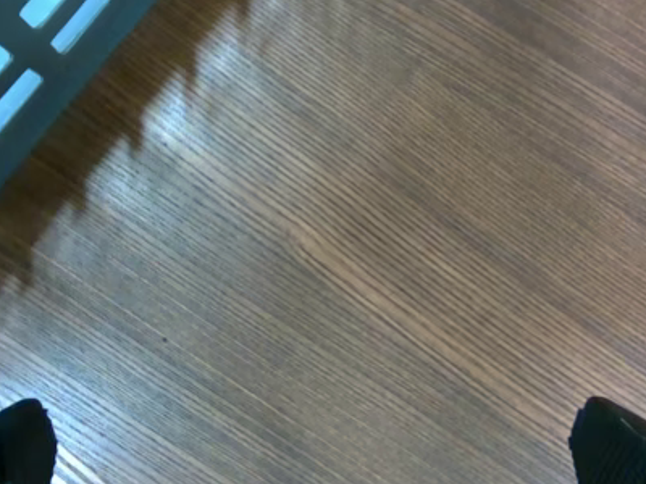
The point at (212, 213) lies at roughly 224 millimeters from the camera.
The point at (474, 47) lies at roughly 232 millimeters from the camera.
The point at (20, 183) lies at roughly 223 millimeters from the camera.
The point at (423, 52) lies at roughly 231 millimeters from the camera.
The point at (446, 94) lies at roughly 230 millimeters from the camera.
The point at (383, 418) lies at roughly 219 millimeters from the camera.
